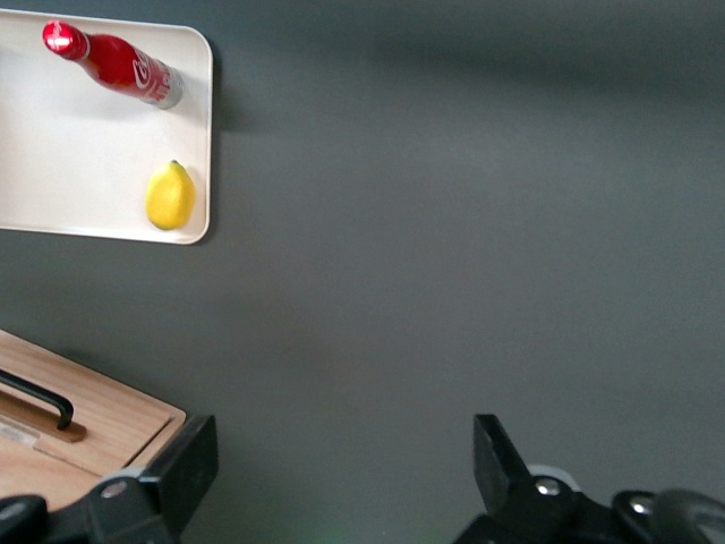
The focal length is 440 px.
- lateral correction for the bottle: left
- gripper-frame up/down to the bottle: up: 8.7 inches
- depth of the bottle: 16.4 inches
